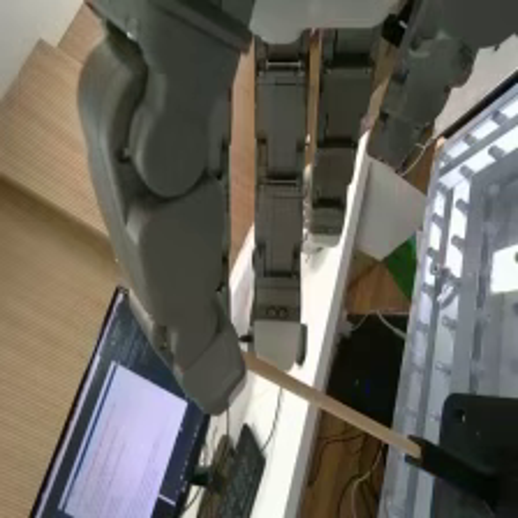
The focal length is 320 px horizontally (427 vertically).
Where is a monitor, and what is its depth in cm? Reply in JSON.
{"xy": [121, 440], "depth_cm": 77.6}
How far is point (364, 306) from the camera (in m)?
1.849
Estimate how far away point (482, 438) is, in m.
0.168
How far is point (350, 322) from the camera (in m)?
1.007
